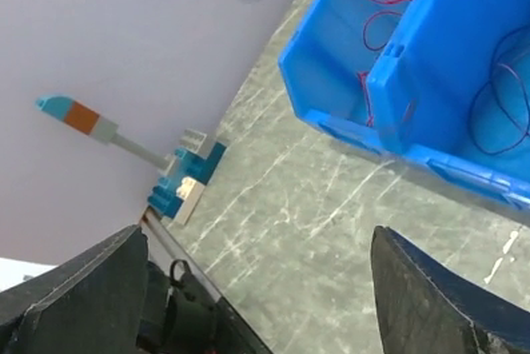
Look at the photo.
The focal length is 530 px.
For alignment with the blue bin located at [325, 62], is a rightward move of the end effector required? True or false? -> True.
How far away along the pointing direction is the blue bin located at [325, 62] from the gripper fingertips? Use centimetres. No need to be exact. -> About 37 centimetres.
